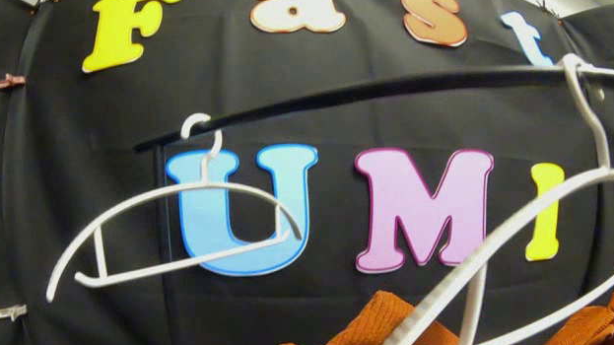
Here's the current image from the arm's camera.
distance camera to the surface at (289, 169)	661 mm
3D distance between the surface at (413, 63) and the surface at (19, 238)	1134 mm
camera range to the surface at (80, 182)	620 mm
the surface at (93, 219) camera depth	615 mm
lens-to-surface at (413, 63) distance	724 mm
